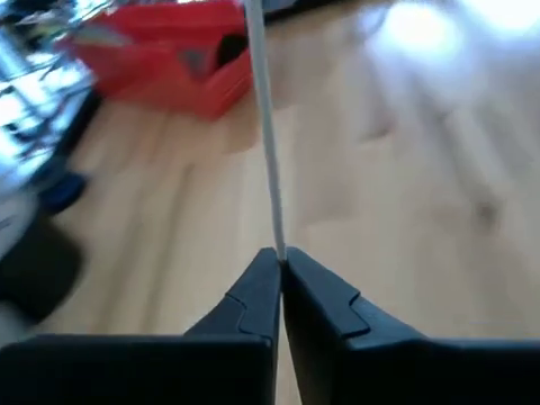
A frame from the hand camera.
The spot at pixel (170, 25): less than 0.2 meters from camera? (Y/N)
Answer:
N
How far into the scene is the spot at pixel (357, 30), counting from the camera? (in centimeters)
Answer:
47.6 centimeters
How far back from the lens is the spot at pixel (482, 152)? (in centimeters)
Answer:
29.4 centimeters
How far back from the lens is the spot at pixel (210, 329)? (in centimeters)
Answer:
5.9 centimeters
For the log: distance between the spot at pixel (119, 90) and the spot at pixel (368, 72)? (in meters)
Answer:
0.340 meters
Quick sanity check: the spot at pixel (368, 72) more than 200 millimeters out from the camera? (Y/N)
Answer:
Y
